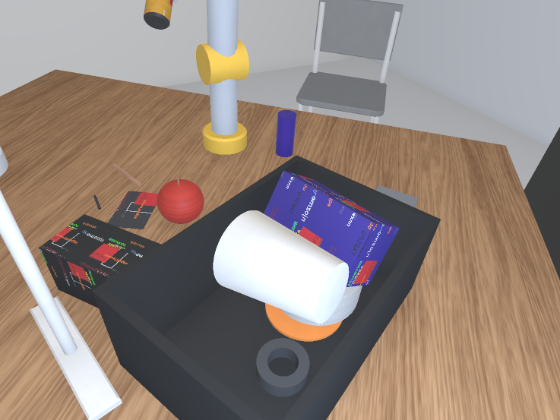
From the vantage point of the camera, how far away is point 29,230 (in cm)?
55.6

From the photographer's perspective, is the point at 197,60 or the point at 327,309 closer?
the point at 327,309

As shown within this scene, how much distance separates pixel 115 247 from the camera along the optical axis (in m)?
0.440

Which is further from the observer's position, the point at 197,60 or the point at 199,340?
the point at 197,60

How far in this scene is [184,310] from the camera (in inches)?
17.67

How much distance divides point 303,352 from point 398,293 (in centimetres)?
11.8

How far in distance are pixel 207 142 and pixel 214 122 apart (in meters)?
0.040

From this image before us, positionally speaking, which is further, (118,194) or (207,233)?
(118,194)

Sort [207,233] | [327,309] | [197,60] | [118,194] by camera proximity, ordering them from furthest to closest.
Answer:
[197,60] > [118,194] > [207,233] > [327,309]

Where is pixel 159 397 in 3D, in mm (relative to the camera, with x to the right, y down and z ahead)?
(-114, 179, 374)

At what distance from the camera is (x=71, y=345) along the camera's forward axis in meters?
0.397

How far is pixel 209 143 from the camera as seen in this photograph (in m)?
0.730

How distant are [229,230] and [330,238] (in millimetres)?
102

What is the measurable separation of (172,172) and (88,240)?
0.866ft

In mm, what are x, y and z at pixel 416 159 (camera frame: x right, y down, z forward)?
(271, -101, 775)

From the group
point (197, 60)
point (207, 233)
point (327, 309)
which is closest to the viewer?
point (327, 309)

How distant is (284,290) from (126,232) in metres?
0.221

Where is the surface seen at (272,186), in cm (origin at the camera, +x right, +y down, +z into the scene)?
(-0.9, -2.9, 49.2)

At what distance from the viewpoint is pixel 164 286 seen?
40.0 cm

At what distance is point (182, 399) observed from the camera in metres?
0.328

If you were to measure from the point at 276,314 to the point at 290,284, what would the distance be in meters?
0.136

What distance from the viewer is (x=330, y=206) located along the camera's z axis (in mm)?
400

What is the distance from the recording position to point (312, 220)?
1.350 feet
